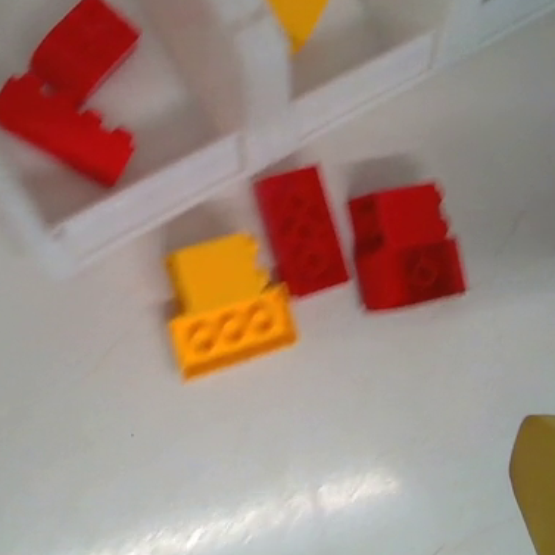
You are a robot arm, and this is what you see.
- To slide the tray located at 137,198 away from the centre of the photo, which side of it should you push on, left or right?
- right
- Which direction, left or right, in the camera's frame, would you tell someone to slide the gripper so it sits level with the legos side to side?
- right
